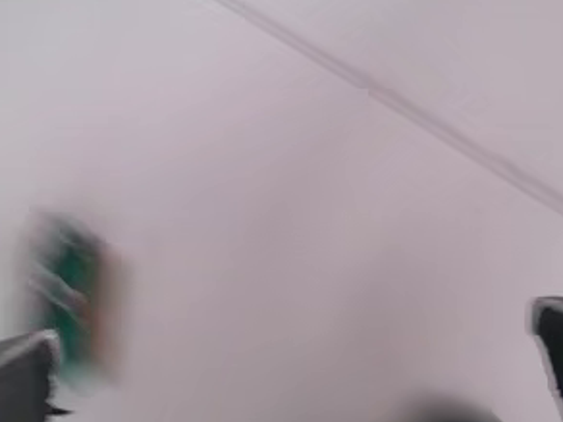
(1) Compare the depth of the surface at column 74, row 199 and the surface at column 307, row 18. Which is farther?
Solution: The surface at column 307, row 18
(2) Which has the larger distance to the camera, the surface at column 446, row 126 or the surface at column 137, row 303?
Solution: The surface at column 446, row 126
(3) Report the depth value at the surface at column 83, row 309.
Solution: About 20.7cm
(4) How long would a straight line from the surface at column 14, row 313 to the surface at column 83, row 309 be?
Solution: About 2.4cm
(5) Does the surface at column 124, row 395 lie beyond 40cm of the camera? Yes or no?
Solution: No
(6) Tell me the distance from the viewpoint to the surface at column 14, row 313.
Solution: About 21.5cm
